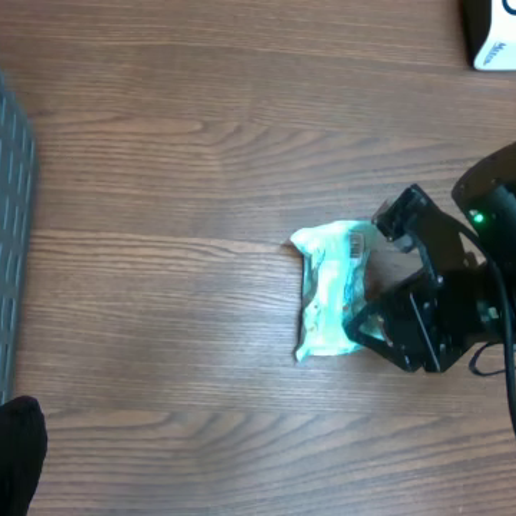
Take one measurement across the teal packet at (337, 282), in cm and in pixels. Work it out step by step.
Real span ≈ 12.3 cm
Edges: (335, 222), (340, 354)
Span in the image = √((340 − 335)² + (354 − 222)²) = 132 px
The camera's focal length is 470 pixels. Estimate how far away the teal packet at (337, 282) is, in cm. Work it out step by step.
Distance = focal length × real span / span in the image = 470 × 12.3 / 132 = 43.8 cm
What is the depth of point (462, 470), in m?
0.43
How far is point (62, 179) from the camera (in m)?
0.45
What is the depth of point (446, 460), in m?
0.43
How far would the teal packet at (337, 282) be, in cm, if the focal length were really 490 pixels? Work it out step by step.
Distance = focal length × real span / span in the image = 490 × 12.3 / 132 = 45.7 cm
